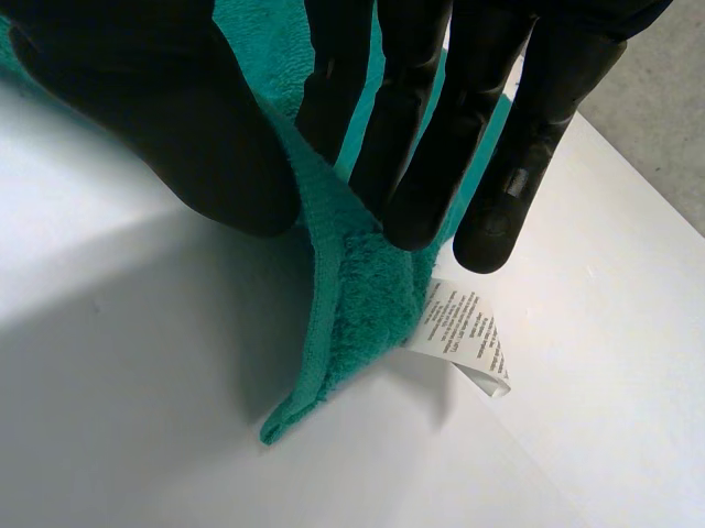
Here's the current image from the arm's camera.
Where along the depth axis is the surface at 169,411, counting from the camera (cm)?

Somewhere near 12.5 centimetres.

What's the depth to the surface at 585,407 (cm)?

I'd say 22.4 centimetres.

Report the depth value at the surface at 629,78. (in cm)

55.3 centimetres from the camera.

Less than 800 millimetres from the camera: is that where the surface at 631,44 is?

yes

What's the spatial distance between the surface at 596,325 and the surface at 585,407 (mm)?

74 millimetres or so.

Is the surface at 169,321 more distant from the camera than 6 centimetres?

yes

